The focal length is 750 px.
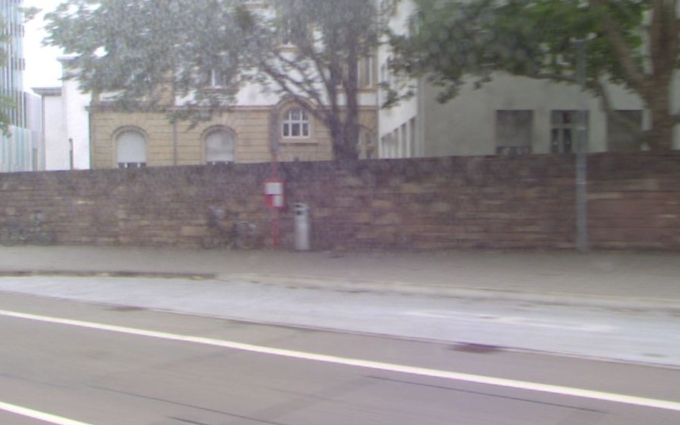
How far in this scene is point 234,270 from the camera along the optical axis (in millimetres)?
15428

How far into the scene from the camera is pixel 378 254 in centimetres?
1762

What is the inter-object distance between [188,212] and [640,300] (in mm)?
13570

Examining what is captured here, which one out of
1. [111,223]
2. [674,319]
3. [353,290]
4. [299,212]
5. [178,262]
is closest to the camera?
[674,319]

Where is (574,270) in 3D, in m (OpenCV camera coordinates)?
(4.38, 1.03, 14.07)

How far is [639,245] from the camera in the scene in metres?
16.8

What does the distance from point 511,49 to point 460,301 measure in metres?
8.56

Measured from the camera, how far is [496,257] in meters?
16.4

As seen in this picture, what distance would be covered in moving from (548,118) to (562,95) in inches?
37.1

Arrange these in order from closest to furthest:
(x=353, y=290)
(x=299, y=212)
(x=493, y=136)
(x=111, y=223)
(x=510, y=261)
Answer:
(x=353, y=290), (x=510, y=261), (x=299, y=212), (x=111, y=223), (x=493, y=136)

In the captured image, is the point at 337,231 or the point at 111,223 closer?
the point at 337,231

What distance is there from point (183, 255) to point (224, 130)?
22142 mm

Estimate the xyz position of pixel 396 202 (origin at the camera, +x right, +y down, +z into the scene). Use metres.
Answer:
(1.43, -0.25, 18.75)

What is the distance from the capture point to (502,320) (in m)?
10.3

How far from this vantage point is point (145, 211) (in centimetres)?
2181

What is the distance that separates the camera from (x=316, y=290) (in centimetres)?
1351

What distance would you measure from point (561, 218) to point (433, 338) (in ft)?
29.6

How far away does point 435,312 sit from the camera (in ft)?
36.2

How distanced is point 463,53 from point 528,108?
9.86 meters

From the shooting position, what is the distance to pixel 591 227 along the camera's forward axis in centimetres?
1713

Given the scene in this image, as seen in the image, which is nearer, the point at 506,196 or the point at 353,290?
the point at 353,290

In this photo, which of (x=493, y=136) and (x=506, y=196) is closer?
(x=506, y=196)

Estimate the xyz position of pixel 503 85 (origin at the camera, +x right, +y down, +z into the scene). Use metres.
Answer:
(5.80, -4.34, 26.60)
